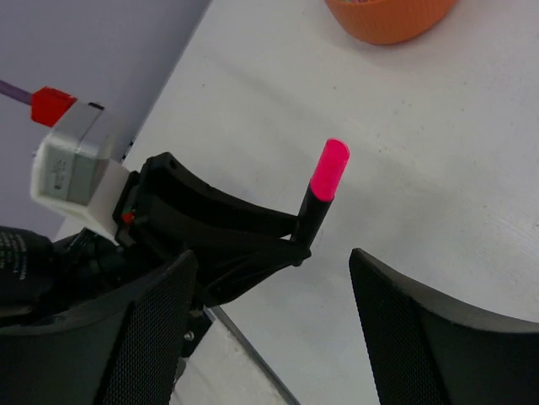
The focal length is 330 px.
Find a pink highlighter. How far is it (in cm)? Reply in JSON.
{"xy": [318, 197], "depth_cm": 21.5}
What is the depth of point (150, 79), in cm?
59.6
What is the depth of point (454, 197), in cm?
33.1
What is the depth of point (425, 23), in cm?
33.6
